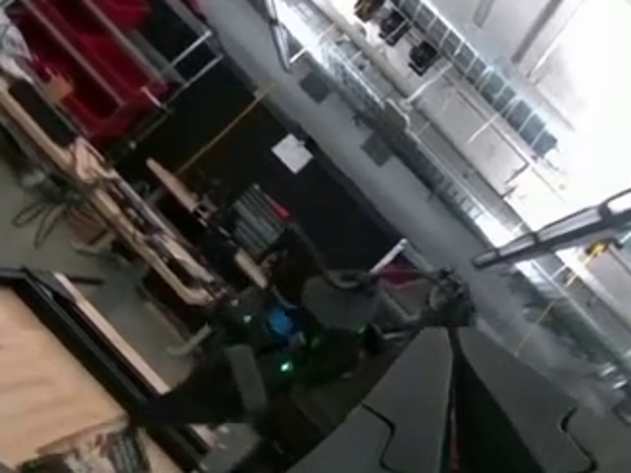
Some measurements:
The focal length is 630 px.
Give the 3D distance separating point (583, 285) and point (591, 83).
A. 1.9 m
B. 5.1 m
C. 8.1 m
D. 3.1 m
A. 1.9 m

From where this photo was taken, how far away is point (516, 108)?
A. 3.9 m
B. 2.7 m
A. 3.9 m

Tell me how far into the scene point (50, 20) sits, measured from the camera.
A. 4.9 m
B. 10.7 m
A. 4.9 m

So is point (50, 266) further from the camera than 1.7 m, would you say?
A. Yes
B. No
A. Yes

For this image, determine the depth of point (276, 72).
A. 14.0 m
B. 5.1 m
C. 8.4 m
B. 5.1 m

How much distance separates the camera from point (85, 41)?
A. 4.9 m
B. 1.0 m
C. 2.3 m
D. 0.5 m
A. 4.9 m

